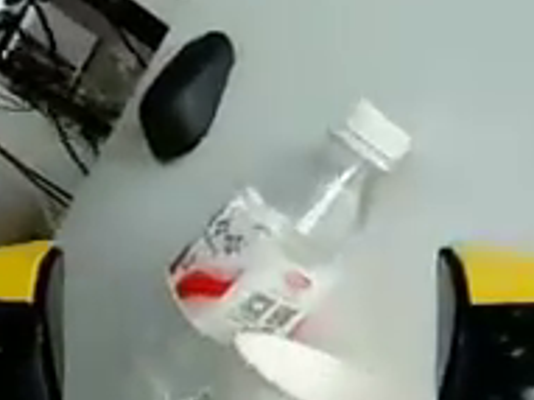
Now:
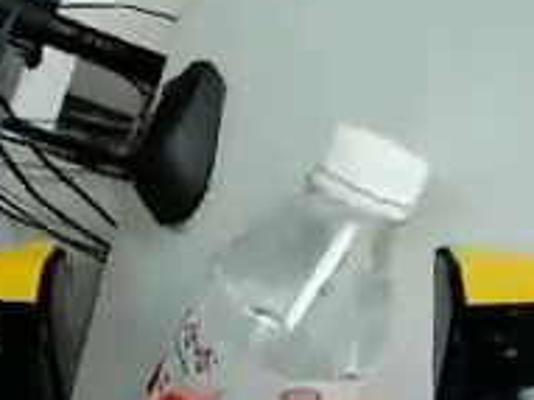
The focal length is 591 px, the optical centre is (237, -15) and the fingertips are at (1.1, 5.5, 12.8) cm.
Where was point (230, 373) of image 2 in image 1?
[252, 256]
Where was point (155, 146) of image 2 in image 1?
[165, 96]
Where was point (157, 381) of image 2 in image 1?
[182, 262]
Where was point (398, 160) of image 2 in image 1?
[392, 131]
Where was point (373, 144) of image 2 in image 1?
[377, 117]
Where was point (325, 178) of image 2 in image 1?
[346, 134]
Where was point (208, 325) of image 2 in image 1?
[238, 221]
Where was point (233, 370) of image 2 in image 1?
[254, 254]
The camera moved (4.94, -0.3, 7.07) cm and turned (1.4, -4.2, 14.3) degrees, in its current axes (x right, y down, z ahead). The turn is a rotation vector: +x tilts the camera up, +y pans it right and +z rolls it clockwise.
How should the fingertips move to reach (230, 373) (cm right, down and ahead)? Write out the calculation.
In image 1: (252, 256)
Lens distortion: too large to triangulate
Depth by eye: about 13.4 cm
Right of the camera: about -0.2 cm
Down from the camera: about 10.5 cm
Offset = (right, down, depth) - fingertips = (-0.2, 10.5, 13.4) - (1.1, 5.5, 12.8) = (-1.3, 5.0, 0.6) cm
Is that point where the fingertips would close? no
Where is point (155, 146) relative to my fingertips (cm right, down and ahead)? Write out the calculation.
In image 1: (165, 96)
Lens distortion: small
Without the rotation = (165, 96) rotated by (-1.4, 4.2, -14.3) degrees = (239, 119)
Disparity in x = 239 - 155 = 84 px
Pixels from centre = 239 - 237 = 2 px
Depth = (focal length * move right - pixels from centre * move ahead) / disparity = (591 * 4.94 - 2 * 7.07) / 84 = (2919.54 - 14.14) / 84 = 2905.4 / 84 = 34.6 cm
Right of the camera: about -5.0 cm
Down from the camera: about 9.8 cm
Offset = (right, down, depth) - fingertips = (-5.0, 9.8, 34.6) - (1.1, 5.5, 12.8) = (-6.1, 4.3, 21.8) cm
Is that point where the fingertips would close? no
